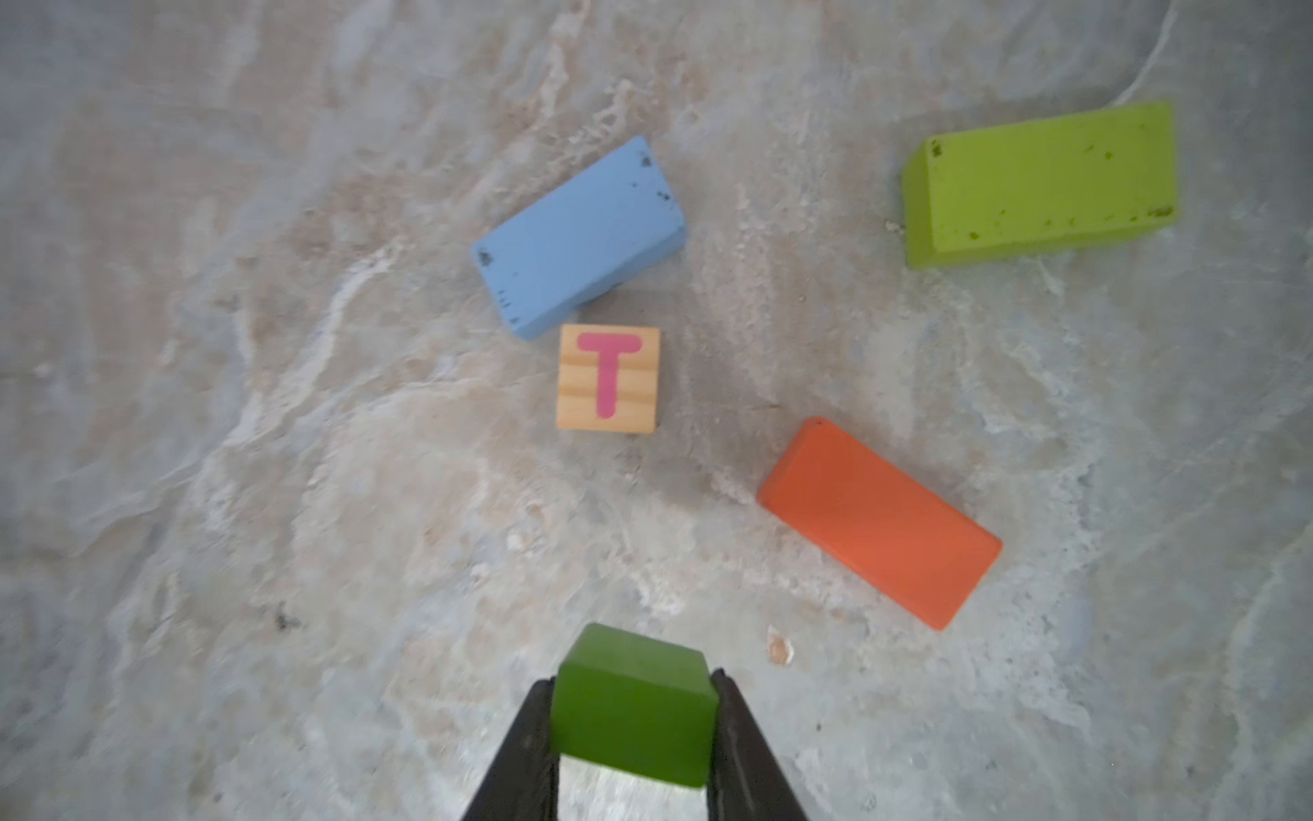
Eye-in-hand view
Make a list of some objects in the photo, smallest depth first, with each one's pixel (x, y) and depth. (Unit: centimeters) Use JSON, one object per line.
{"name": "lime green block", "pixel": [637, 705], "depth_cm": 8.1}
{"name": "lime green block", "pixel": [1102, 176], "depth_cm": 12.2}
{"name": "orange block", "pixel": [903, 539], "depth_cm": 13.0}
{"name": "blue block", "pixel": [619, 216], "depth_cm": 13.6}
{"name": "wooden letter cube", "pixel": [608, 378], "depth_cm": 13.9}

